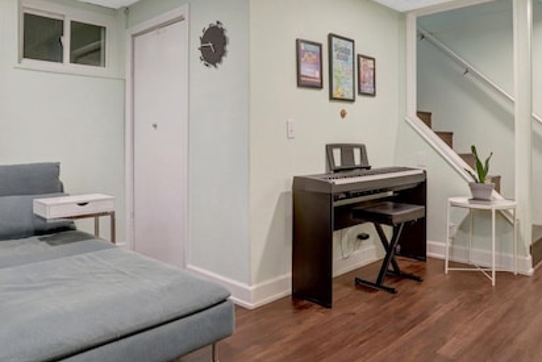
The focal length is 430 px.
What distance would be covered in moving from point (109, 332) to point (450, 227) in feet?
10.6

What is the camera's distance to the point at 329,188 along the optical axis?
9.18ft

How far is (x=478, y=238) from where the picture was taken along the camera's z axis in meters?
3.86

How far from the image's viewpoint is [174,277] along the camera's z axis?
6.81ft

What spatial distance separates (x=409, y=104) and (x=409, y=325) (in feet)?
7.53

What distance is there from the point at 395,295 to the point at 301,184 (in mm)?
1037

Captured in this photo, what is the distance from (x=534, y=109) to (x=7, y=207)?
5.07 metres

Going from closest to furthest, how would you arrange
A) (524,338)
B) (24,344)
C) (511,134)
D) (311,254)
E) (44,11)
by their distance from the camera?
1. (24,344)
2. (524,338)
3. (311,254)
4. (44,11)
5. (511,134)

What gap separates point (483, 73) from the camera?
4.73 meters

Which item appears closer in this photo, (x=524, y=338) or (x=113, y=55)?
(x=524, y=338)

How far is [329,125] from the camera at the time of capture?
3.45 meters

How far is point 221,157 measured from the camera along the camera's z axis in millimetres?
3032

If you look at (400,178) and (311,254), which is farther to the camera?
(400,178)

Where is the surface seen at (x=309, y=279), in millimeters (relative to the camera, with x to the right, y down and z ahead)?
(261, 671, 2990)

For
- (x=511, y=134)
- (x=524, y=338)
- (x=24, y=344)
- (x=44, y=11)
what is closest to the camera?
(x=24, y=344)

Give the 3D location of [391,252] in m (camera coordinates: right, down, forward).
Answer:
(0.90, 0.53, 3.32)

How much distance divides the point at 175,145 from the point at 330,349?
6.48ft

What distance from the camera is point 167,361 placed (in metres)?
1.83

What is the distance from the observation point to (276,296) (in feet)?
10.0

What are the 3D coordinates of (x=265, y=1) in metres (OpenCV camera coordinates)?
(-0.04, -1.21, 2.85)

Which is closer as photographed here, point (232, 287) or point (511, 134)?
point (232, 287)

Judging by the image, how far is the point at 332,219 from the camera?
280 centimetres

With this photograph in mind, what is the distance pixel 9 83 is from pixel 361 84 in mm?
2880
